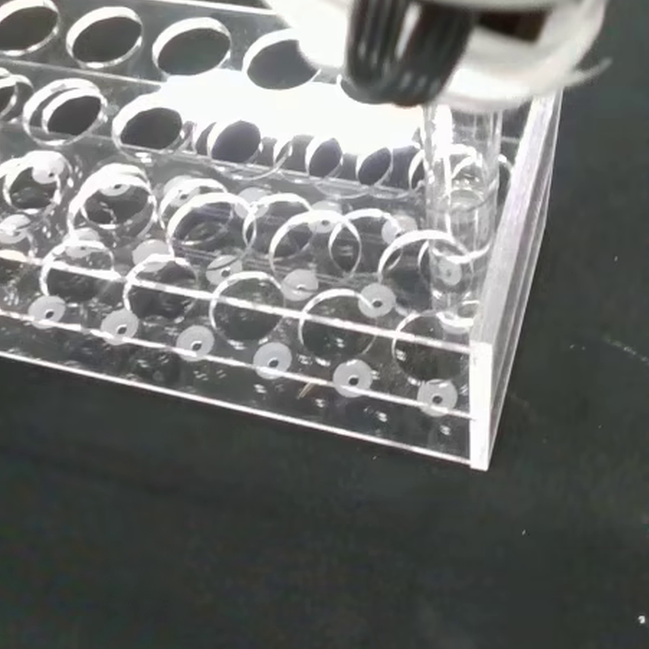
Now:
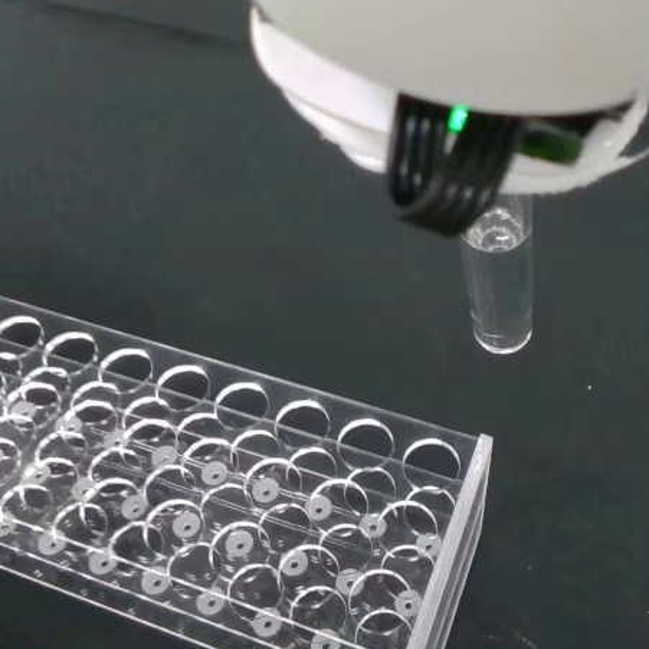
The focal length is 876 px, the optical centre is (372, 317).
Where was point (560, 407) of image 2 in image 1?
[635, 63]
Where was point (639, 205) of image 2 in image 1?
out of view
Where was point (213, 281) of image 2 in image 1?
out of view
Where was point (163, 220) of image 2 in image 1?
out of view
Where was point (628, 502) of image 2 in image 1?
out of view
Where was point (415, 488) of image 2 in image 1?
hidden
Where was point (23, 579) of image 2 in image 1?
out of view
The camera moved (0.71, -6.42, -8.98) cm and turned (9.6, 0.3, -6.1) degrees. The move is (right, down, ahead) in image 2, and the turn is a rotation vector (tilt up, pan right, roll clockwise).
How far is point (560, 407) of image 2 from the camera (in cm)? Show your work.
In image 1: (635, 63)
Lens distortion: small
Without the rotation = (635, 63) rotated by (-9.6, -0.3, 6.1) degrees = (639, 244)
Disparity in y = 244 − 407 = -163 px
Pixels from centre = 244 − 317 = -73 px
Depth = (focal length × move down − pixels from centre × move ahead) ÷ disparity = (876 × (-6.42) − (-73) × (-8.98)) ÷ (-163) = (-5623.92 − 655.54) ÷ (-163) = -6279.46 ÷ (-163) = 38.5 cm
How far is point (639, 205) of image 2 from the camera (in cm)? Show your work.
In image 1: out of view, so can't triangulate
Depth by eye ≈ 46.5 cm
